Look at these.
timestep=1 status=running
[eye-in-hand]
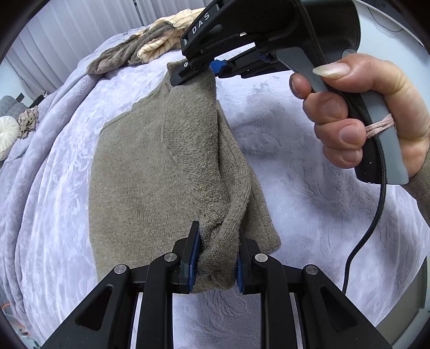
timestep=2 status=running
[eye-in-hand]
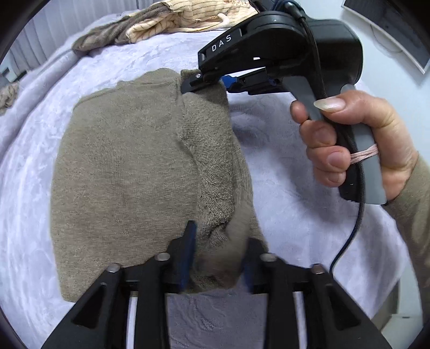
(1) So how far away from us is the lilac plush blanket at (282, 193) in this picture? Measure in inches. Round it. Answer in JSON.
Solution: {"result_in": 6}
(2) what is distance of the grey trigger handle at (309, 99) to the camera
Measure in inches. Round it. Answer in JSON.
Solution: {"result_in": 4}
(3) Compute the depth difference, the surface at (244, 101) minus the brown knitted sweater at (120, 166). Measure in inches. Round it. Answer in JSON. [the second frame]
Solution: {"result_in": 3}
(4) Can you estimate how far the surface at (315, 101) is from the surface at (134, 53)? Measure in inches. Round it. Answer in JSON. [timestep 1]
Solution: {"result_in": 21}
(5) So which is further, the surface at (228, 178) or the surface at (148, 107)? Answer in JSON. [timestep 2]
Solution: {"result": "surface at (148, 107)"}
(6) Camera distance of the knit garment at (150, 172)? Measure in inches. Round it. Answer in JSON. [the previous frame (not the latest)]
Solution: {"result_in": 7}
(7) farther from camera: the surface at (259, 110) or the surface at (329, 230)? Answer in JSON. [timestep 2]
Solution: {"result": "surface at (259, 110)"}
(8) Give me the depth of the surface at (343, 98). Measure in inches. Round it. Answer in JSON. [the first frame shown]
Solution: {"result_in": 3}
